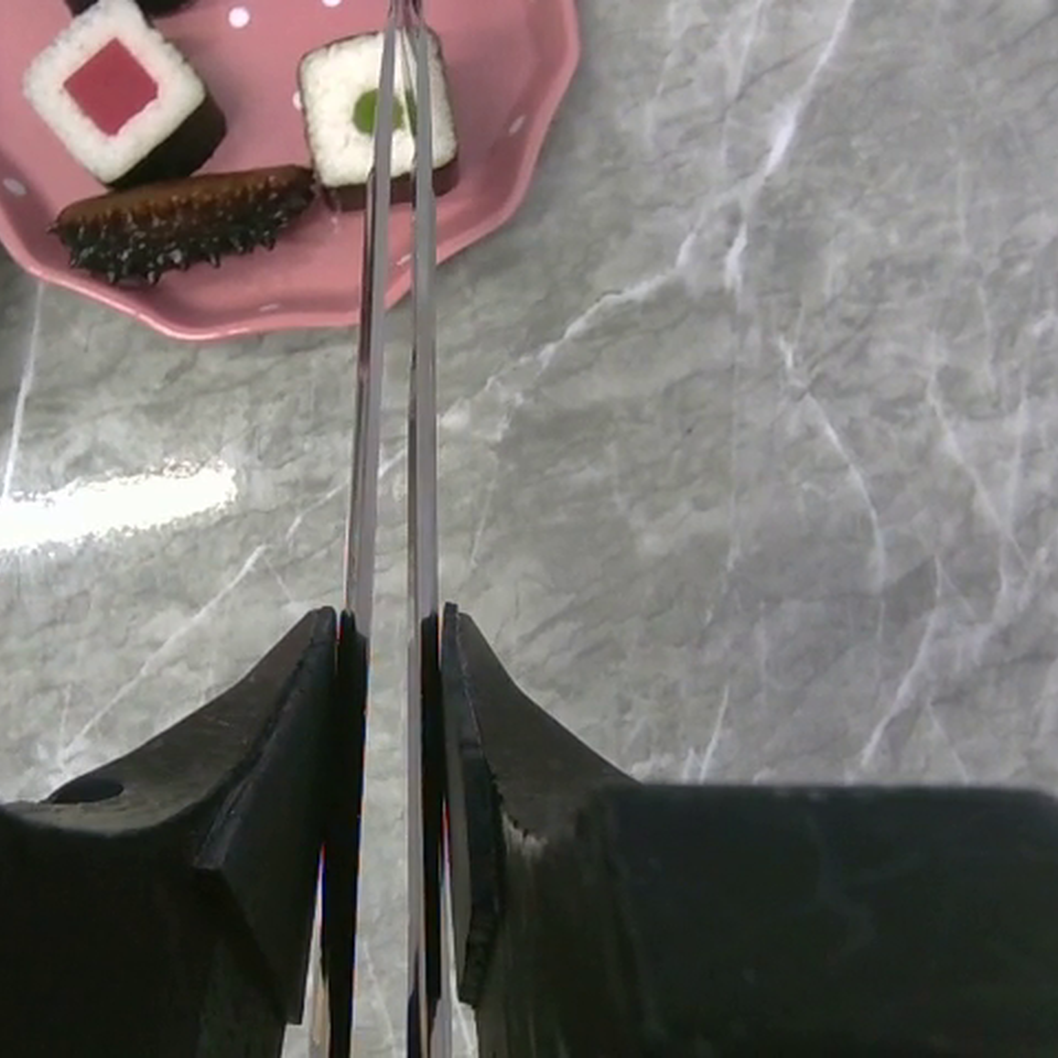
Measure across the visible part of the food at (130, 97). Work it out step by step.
Real size ≈ 4.0 cm
Edge pixels: (71, 151), (179, 54)
Apparent size = sqrt((179 - 71)^2 + (151 - 54)^2) = 145 px
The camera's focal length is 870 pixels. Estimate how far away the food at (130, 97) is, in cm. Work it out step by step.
Depth = focal length * real size / apparent size = 870 * 4.0 / 145 = 24.0 cm
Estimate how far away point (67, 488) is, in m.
0.27
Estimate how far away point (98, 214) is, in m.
0.24
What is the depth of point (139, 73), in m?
0.24
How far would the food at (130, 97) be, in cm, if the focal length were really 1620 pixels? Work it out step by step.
Depth = focal length * real size / apparent size = 1620 * 4.0 / 145 = 44.7 cm
